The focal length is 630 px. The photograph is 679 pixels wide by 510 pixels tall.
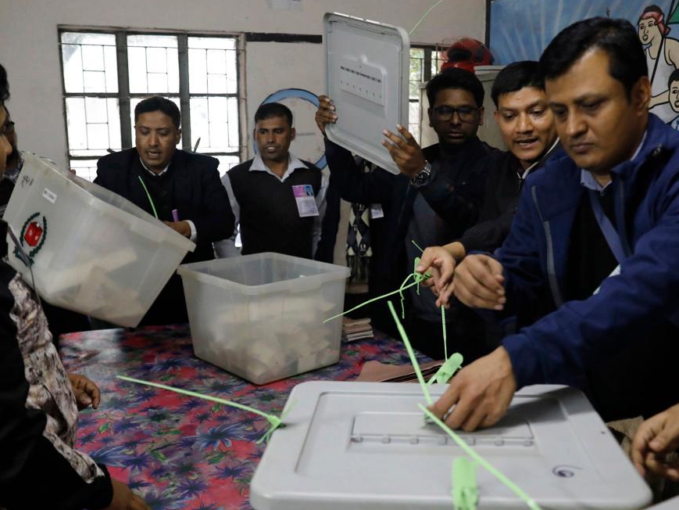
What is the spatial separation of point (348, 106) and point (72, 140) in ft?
12.4

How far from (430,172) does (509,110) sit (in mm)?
355

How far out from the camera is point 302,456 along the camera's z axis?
724 mm

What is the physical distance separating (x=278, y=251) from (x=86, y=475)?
2.46 m

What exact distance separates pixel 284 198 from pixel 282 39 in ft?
8.96

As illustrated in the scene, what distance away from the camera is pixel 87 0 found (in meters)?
5.08

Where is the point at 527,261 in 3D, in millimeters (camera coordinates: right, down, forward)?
(417, 15, 1391)

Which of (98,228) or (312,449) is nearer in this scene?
(312,449)

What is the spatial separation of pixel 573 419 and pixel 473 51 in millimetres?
5445

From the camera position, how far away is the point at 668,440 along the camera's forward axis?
2.92 ft

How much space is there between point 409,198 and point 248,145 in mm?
3424

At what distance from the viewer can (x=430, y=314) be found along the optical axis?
98.5 inches

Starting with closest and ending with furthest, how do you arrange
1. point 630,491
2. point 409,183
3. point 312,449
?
1. point 630,491
2. point 312,449
3. point 409,183

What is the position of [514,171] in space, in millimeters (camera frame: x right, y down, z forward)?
(639, -304, 2288)

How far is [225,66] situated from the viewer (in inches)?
224

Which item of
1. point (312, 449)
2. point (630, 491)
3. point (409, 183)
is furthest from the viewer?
point (409, 183)

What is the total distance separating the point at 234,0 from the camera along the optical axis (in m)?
5.50

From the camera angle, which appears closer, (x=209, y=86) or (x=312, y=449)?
(x=312, y=449)

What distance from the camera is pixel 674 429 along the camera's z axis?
896 mm

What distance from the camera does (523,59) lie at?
5958 millimetres

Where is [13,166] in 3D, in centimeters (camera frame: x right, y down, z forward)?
(-153, -42, 299)

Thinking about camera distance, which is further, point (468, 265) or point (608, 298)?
point (468, 265)

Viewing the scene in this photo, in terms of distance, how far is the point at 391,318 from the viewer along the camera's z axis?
234 centimetres
